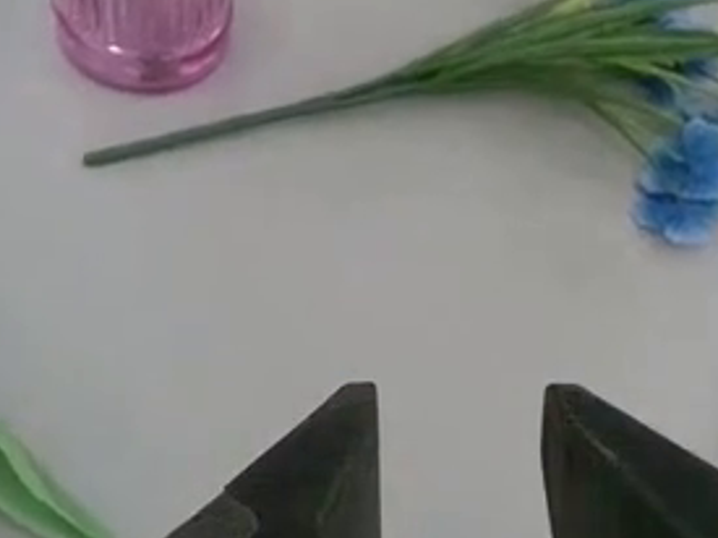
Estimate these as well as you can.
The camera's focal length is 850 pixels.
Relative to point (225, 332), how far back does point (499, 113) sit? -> About 7.0 cm.
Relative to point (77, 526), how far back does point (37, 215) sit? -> About 5.2 cm.
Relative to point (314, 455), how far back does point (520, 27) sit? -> About 26.6 cm.
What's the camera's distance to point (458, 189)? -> About 32.3 cm.
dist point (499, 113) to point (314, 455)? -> About 28.2 cm.
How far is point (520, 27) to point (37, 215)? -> About 20.3 cm.
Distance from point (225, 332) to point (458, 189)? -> About 10.7 cm.
